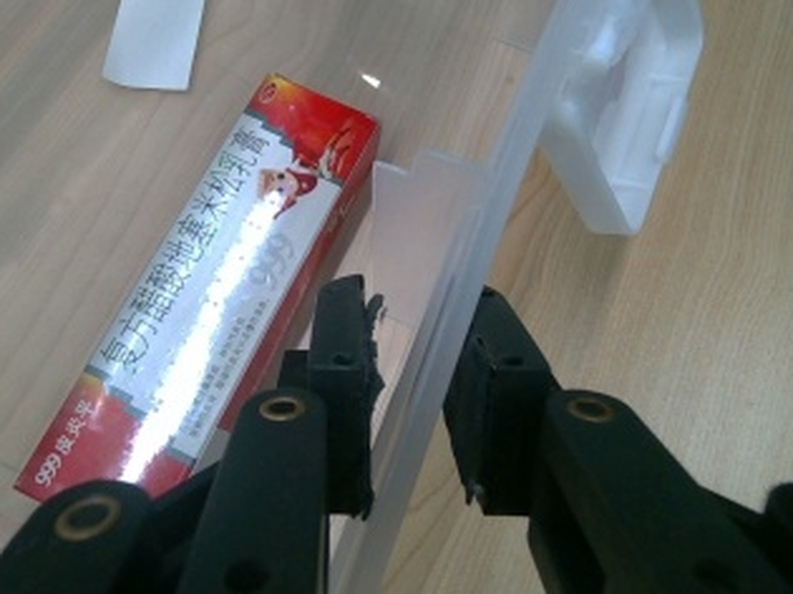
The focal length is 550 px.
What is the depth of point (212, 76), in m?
0.210
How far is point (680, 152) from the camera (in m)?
0.201
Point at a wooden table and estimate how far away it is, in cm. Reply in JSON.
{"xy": [774, 270], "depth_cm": 18.8}
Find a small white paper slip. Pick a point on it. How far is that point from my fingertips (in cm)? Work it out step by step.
Where the fingertips would meet: at (396, 328), depth ≈ 11.4 cm
Small white paper slip: at (157, 36), depth ≈ 21.5 cm
Ahead = object depth - fingertip depth = 21.5 - 11.4 = 10.1 cm
Right of the fingertips ≈ -8.6 cm
Down from the fingertips ≈ -10.9 cm
Straight-line distance = sqrt(ahead^2 + right^2 + down^2) = sqrt(10.1^2 + (-8.6)^2 + (-10.9)^2) = 17.2 cm
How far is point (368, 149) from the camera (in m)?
0.180
